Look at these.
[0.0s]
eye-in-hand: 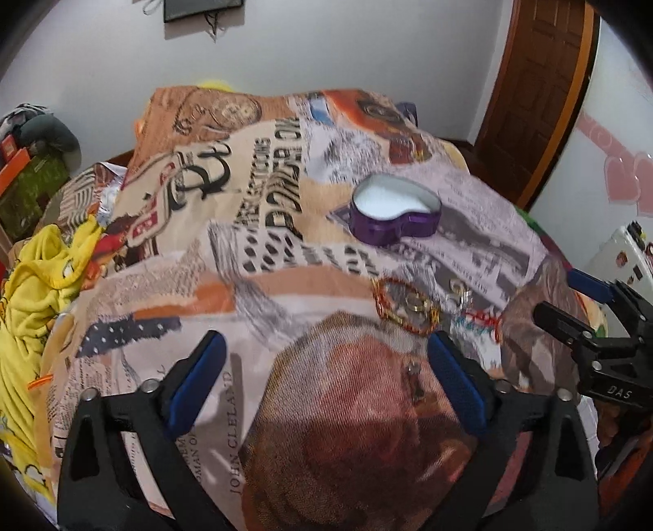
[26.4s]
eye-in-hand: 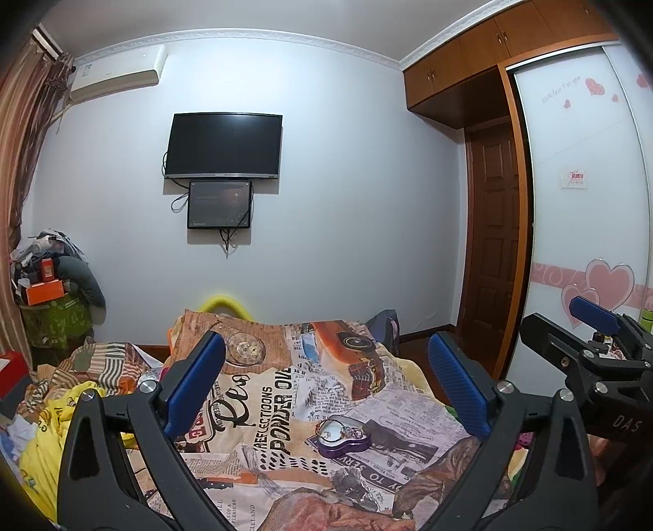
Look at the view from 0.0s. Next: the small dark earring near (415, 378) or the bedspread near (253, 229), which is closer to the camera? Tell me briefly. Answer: The small dark earring, I think.
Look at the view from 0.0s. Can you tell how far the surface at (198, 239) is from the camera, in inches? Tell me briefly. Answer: Maybe 7.1 inches.
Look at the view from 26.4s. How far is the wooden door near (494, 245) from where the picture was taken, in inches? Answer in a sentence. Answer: It's roughly 70.8 inches from the lens.
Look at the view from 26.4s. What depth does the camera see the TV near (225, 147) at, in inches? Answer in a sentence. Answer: The camera is 52.7 inches from the TV near (225, 147).
